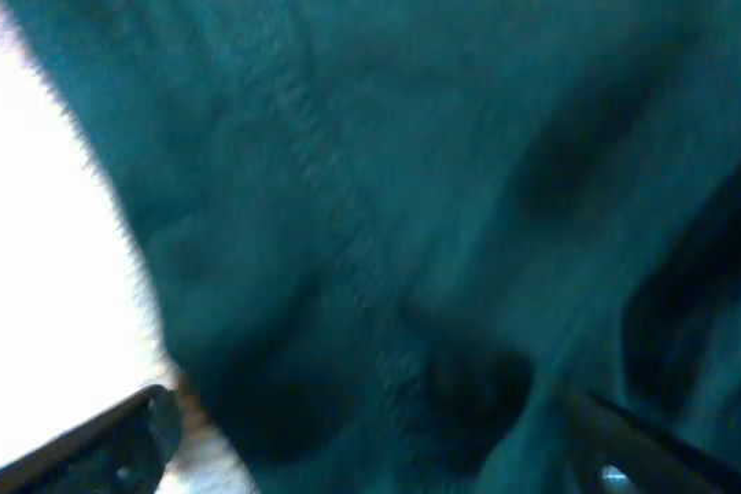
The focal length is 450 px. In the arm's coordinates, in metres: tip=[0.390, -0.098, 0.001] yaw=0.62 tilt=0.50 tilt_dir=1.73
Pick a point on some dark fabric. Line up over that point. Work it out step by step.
Dark fabric: pixel (459, 205)
Going straight down, the gripper lands at: (361, 395)
Gap right in the picture ≈ 0.023 m
Gap up in the picture ≈ 0.045 m
Picture right, in the arm's axes = (cos(yaw), sin(yaw)) = (cos(0.62), sin(0.62)) = (0.814, 0.581)
Picture up, in the arm's axes = (-sin(yaw), cos(yaw)) = (-0.581, 0.814)
Move = gap right × picture right + gap up × picture up = 0.023 × (0.814, 0.581) + 0.045 × (-0.581, 0.814) = (-0.007, 0.050) m
Target = tip + move = (0.390, -0.098) + (-0.007, 0.050) = (0.383, -0.048) m
Length of the move = √((-0.007)² + 0.050²) = 0.050 m
Lined up already (within 0.02 m)? 0.050 ≥ 0.02, so no
